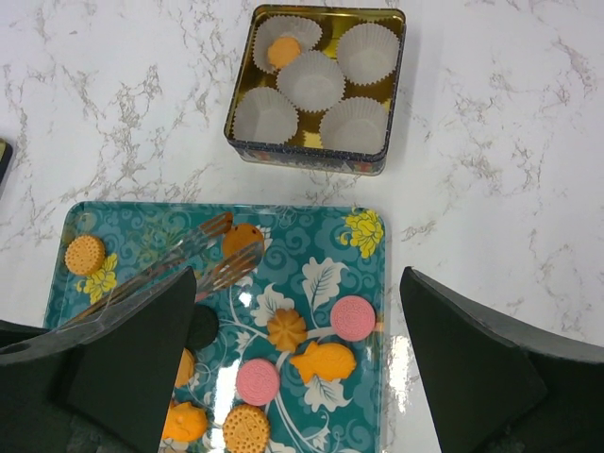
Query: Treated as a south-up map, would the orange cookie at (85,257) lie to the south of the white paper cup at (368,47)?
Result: no
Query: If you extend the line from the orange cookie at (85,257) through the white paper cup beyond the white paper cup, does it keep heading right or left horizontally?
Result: right
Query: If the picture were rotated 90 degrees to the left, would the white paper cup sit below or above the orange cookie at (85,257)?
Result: above
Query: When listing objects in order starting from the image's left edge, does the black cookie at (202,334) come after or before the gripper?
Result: before
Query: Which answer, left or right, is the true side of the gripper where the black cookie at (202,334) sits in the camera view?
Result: left
